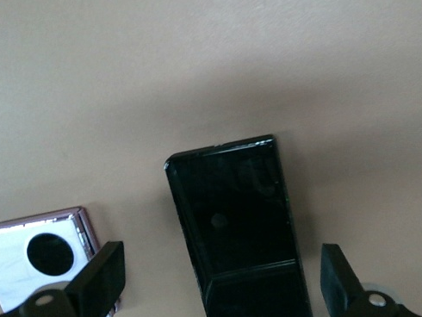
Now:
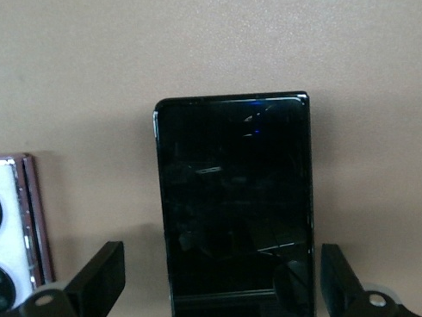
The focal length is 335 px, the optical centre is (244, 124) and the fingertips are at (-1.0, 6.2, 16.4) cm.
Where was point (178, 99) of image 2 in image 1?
[181, 155]
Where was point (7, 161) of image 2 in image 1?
[68, 217]
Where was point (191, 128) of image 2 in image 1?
[194, 175]
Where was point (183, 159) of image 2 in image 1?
[191, 197]
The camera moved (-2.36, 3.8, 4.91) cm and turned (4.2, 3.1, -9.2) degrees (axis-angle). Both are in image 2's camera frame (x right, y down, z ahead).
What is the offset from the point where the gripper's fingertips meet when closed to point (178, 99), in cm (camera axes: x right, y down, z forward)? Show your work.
In image 1: (181, 155)
Lens distortion: small
Corrected for the turn = (181, 155) rotated by (-4.2, -3.1, 9.2) degrees = (155, 168)
Parallax in y = 168 − 99 = 69 px
Pixels from centre = 168 − 124 = 44 px
Depth = (focal length × move down − pixels from centre × move ahead) / parallax = (335 × 3.8 − 44 × 4.91) / 69 = (1273 − 216.04) / 69 = 1056.96 / 69 = 15.3 cm
Right of the camera = (x − centre x) × depth / focal length = (178 − 244) × 15.3 / 335 = -3.0 cm
Down from the camera = (y − centre y) × depth / focal length = (99 − 124) × 15.3 / 335 = -1.1 cm
From the fingertips = (right, down, depth) − fingertips = (-3.0, -1.1, 15.3) − (-1.0, 6.2, 16.4) = (-2.0, -7.3, -1.1) cm
Between the fingers? no
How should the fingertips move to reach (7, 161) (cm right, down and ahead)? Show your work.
In image 1: (68, 217)
Lens distortion: small
Corrected for the turn = (68, 217) rotated by (-4.2, -3.1, 9.2) degrees = (25, 215)
Parallax in y = 215 − 161 = 54 px
Pixels from centre = 215 − 124 = 91 px
Depth = (focal length × move down − pixels from centre × move ahead) / parallax = (335 × 3.8 − 91 × 4.91) / 54 = (1273 − 446.81) / 54 = 826.19 / 54 = 15.3 cm
Right of the camera = (x − centre x) × depth / focal length = (7 − 244) × 15.3 / 335 = -10.8 cm
Down from the camera = (y − centre y) × depth / focal length = (161 − 124) × 15.3 / 335 = 1.7 cm
From the fingertips = (right, down, depth) − fingertips = (-10.8, 1.7, 15.3) − (-1.0, 6.2, 16.4) = (-9.8, -4.5, -1.1) cm
Between the fingers? no
